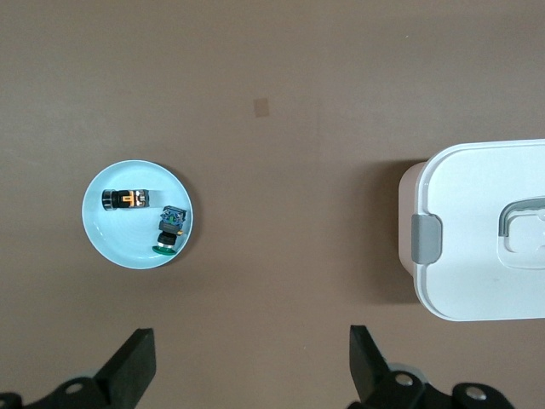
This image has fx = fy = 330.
distance from point (306, 66) to the orange switch at (125, 198) is roughly 364 mm
Relative to the camera, the orange switch at (125, 198) sits at a depth of 528 mm.
The teal switch at (169, 227) is at a depth of 541 mm.
The distance between the lens and point (109, 206) is 528 mm.
Point (296, 97) is at a depth of 548 mm.
Measured point to point, point (261, 244) and the teal switch at (169, 227) are 156 mm apart.
